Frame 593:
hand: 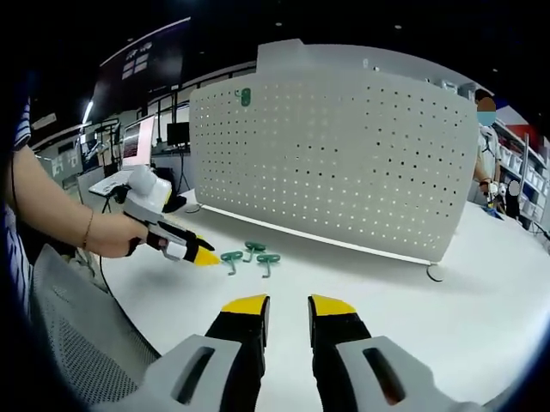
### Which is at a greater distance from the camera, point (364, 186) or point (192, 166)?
point (192, 166)

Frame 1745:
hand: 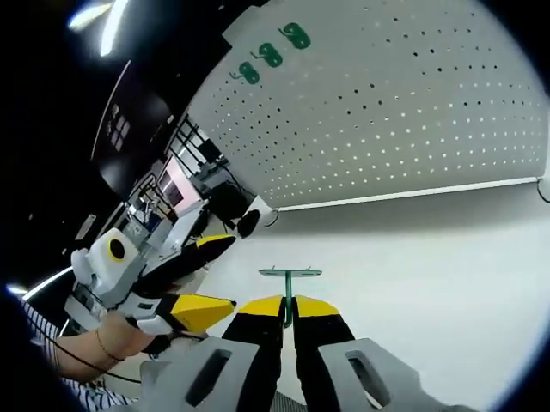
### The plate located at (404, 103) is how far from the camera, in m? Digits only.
0.173

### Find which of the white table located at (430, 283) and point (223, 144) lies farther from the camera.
point (223, 144)

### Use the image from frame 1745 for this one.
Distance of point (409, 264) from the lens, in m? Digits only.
0.204

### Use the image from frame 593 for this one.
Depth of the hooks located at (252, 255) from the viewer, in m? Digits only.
0.350

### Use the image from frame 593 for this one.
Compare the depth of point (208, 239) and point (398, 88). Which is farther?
point (208, 239)

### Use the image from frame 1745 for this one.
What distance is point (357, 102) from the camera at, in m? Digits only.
0.208

